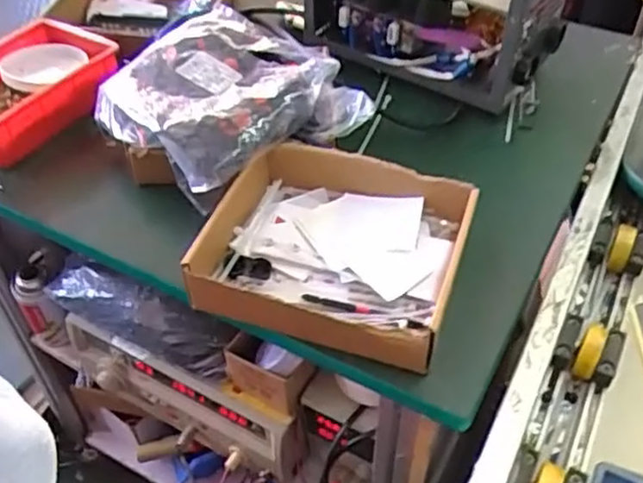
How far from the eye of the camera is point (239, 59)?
705mm

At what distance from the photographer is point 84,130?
2.449 feet

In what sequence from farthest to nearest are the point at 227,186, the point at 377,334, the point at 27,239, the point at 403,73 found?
the point at 27,239, the point at 403,73, the point at 227,186, the point at 377,334

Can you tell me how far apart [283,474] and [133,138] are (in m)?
0.45

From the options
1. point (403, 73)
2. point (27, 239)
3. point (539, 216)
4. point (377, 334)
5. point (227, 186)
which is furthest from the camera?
point (27, 239)

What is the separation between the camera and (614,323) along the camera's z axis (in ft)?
2.10

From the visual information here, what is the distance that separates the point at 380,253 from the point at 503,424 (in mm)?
184

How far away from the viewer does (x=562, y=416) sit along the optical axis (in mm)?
585

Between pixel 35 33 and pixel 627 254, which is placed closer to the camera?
pixel 627 254

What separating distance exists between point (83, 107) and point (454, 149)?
1.360 feet

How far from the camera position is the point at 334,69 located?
2.326ft

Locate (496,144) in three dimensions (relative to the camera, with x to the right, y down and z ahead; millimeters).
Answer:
(197, -109, 763)

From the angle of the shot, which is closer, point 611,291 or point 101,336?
point 611,291

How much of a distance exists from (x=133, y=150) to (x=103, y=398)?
604 millimetres

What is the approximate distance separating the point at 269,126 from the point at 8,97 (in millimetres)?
317

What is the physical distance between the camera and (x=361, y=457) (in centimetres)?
81.4

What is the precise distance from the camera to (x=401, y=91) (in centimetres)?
82.4

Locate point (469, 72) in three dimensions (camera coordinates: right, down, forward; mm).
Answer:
(174, -199, 796)

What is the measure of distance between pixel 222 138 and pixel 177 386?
0.36 metres

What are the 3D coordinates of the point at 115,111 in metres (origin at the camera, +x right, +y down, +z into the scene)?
(-0.205, -0.129, 0.675)

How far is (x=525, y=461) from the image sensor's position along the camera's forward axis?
1.713 ft

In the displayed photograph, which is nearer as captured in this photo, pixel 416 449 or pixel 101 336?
pixel 416 449

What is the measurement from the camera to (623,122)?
79.0cm
